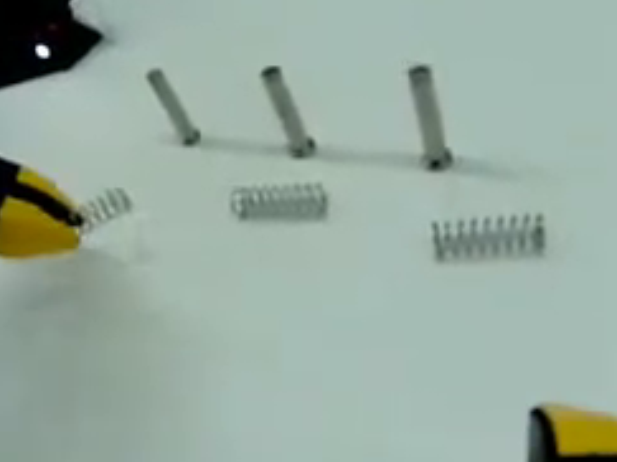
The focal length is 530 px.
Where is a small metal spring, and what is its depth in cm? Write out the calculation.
Location: (300, 199)
Edge pixels: (232, 201), (328, 201)
Apparent size = 328 − 232 = 96 px
Real size ≈ 5.4 cm
Distance = focal length × real size ÷ apparent size = 530 × 5.4 ÷ 96 = 29.8 cm
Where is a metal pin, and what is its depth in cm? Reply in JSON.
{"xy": [300, 145], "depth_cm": 31.2}
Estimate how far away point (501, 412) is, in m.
0.17
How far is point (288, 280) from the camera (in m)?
0.25
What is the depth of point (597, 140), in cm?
23.4
